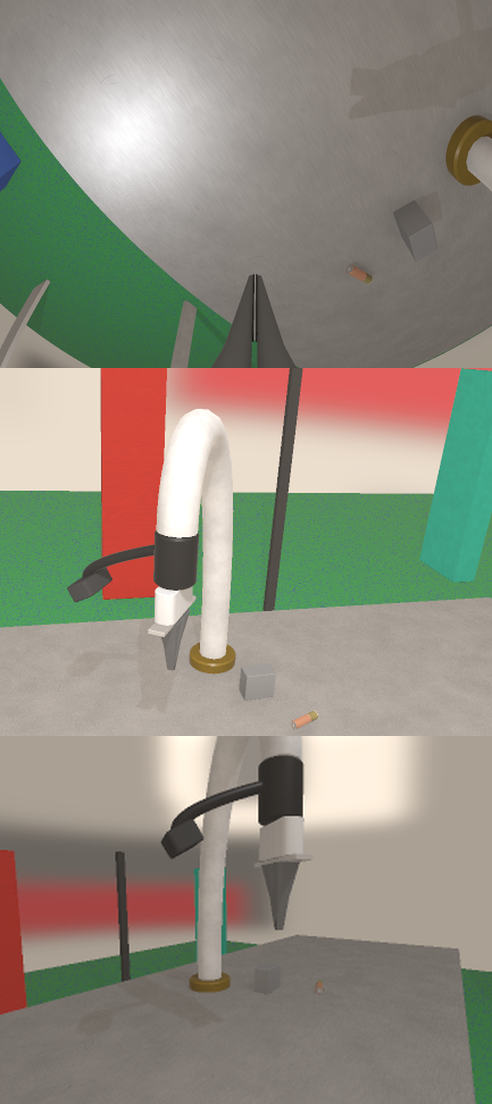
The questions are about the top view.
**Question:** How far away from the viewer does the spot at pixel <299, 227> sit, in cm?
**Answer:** The spot at pixel <299, 227> sits about 31.5 centimetres away.

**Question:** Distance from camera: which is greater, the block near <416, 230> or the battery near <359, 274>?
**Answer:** The battery is the farther one.

